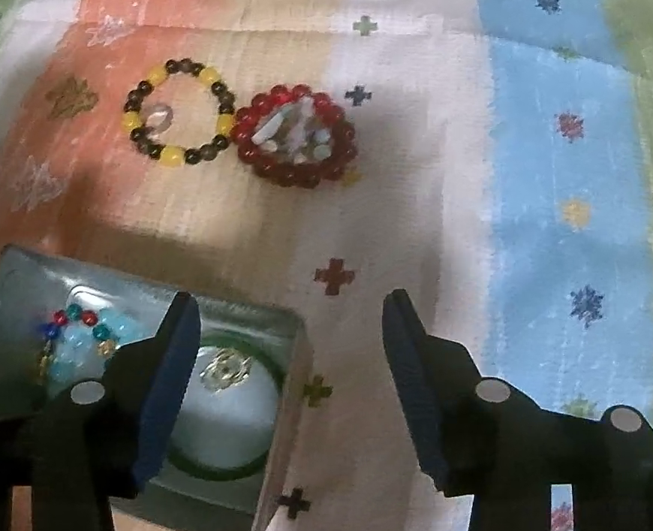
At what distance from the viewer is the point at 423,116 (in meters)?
0.260

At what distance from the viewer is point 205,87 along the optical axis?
0.271 metres

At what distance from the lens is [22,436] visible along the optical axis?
0.068 meters

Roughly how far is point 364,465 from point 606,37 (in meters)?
0.339

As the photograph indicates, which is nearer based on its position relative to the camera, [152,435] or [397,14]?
[152,435]

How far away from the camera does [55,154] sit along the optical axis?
0.251m

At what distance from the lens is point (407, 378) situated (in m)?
0.099

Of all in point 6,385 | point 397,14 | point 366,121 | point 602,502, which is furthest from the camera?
point 397,14

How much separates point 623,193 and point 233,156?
0.243 metres

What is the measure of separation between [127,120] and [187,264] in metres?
0.106

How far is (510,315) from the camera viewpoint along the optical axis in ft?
0.732

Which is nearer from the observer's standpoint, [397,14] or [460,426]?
[460,426]

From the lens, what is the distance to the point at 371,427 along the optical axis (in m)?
0.209

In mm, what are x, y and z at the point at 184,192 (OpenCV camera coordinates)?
(-80, -40, 249)

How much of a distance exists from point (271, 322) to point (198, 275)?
82mm

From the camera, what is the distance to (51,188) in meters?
0.243

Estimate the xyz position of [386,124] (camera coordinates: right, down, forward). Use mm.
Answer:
(36, -82, 260)

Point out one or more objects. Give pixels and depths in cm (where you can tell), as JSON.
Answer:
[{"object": "green bangle", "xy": [224, 462]}, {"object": "yellow-and-brown bead bracelet", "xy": [179, 122]}, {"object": "multicoloured bead bracelet", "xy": [77, 342]}, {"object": "striped cloth", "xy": [561, 152], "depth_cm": 25.2}, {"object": "red bead bracelet", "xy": [295, 146]}]
